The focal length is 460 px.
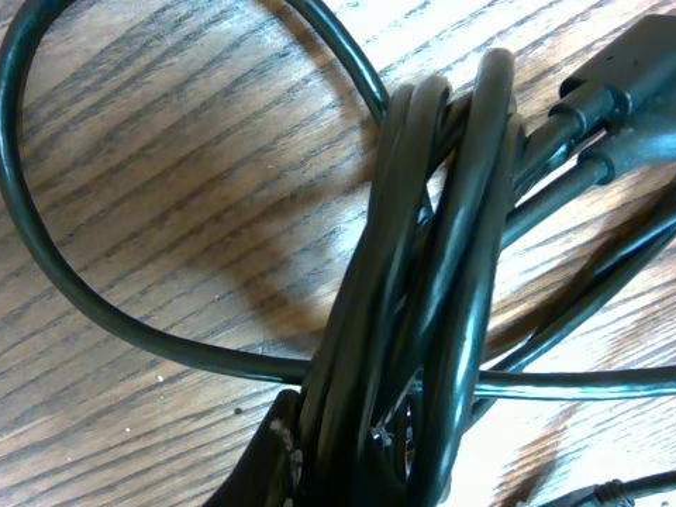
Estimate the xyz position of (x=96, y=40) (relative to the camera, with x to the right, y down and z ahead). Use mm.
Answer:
(-52, -46, 95)

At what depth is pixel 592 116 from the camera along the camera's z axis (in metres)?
0.07

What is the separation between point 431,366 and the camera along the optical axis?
6.8 centimetres

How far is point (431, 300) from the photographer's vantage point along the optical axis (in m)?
0.07

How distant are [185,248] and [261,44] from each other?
52 millimetres

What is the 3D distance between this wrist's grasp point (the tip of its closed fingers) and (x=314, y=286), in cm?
3.8

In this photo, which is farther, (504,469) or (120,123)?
(504,469)

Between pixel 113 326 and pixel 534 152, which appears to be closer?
pixel 534 152

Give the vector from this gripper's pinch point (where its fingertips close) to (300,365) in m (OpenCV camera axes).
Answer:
(-0.006, -0.006, 0.020)

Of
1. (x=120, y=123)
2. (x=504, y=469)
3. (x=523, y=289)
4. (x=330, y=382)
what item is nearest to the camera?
(x=330, y=382)

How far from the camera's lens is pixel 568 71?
0.380 feet

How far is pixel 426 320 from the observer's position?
0.07m

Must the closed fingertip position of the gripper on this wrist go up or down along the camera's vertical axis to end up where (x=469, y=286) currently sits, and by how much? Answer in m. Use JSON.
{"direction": "up", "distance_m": 0.029}

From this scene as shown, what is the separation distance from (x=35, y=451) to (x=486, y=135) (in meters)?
0.14

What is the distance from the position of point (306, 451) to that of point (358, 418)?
0.01 m

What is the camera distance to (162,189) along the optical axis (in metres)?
0.11

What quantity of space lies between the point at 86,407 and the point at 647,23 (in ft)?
0.51

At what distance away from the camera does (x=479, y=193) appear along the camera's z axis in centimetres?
6.8

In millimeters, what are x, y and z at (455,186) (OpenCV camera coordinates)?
(17, -10, 69)

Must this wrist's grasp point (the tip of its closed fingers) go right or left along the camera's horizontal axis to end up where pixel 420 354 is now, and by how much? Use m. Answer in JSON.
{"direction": "right", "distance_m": 0.016}

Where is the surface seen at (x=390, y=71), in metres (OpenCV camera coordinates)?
(0.012, -0.043, 0.108)

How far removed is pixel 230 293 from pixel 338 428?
0.06m

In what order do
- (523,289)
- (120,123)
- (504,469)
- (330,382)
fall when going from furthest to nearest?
(504,469)
(523,289)
(120,123)
(330,382)

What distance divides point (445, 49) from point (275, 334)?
0.277 feet

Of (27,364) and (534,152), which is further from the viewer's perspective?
(27,364)

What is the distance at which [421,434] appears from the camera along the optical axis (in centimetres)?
6.8

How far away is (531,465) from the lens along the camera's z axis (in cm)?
16.1
